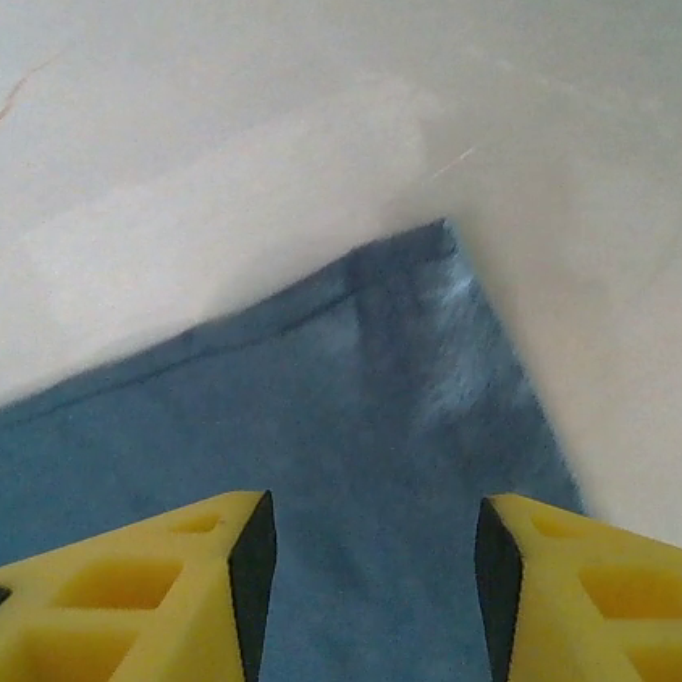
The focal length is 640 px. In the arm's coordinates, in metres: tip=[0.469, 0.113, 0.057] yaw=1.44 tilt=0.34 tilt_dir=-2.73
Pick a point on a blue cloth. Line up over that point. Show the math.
Blue cloth: at (367, 395)
Where the gripper would land: (408, 427)
Offset right in the image ≈ -0.009 m
Offset up in the image ≈ 0.007 m
Image right, in the arm's axes = (cos(yaw), sin(yaw)) = (cos(1.44), sin(1.44)) = (0.130, 0.991)
Image up, in the arm's axes = (-sin(yaw), cos(yaw)) = (-0.991, 0.130)
Move = offset right · image right + offset up · image up = -0.009 · (0.130, 0.991) + 0.007 · (-0.991, 0.130) = (-0.008, -0.008) m
Target = tip + move = (0.469, 0.113) + (-0.008, -0.008) = (0.461, 0.105) m
Length of the move = √((-0.008)² + (-0.008)²) = 0.011 m
Lined up before the move (within 0.02 m)? 0.011 < 0.02, so yes
